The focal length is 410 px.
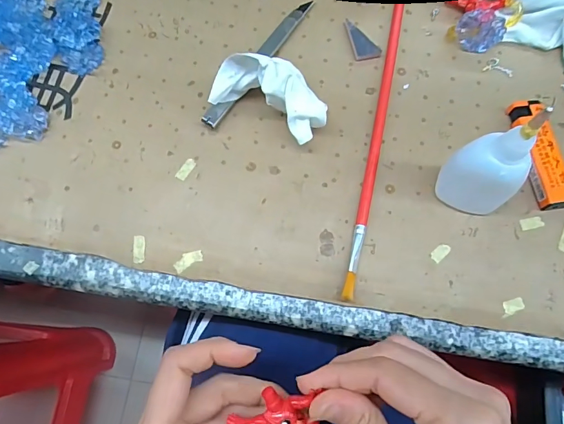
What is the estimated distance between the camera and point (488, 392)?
7.21 inches

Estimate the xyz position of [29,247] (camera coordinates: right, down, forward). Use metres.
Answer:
(-0.174, 0.024, 0.283)

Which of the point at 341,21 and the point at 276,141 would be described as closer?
the point at 276,141

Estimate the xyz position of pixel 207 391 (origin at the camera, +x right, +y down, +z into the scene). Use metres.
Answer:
(-0.040, 0.096, 0.219)

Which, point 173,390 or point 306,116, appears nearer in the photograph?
point 173,390

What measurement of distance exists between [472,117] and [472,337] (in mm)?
159

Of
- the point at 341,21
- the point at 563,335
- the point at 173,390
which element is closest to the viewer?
the point at 173,390

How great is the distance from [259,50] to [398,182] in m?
0.150

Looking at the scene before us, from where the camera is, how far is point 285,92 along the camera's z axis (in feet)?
0.887

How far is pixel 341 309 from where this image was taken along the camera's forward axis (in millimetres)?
273

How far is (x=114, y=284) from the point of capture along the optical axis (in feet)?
0.909

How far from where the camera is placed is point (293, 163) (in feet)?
0.971

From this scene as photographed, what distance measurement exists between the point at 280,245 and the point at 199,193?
0.069 m

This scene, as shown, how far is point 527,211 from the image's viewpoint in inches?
11.24

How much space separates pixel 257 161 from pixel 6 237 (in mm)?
181

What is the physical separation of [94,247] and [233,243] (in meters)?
0.095

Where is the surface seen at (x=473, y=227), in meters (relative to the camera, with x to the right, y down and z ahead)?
(0.131, 0.010, 0.281)

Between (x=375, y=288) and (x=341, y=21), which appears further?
(x=341, y=21)

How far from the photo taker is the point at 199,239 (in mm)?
280

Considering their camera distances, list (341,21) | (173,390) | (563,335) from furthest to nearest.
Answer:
(341,21), (563,335), (173,390)

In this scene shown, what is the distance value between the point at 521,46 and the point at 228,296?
0.304 meters

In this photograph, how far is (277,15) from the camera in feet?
1.106

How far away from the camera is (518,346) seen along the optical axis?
269mm
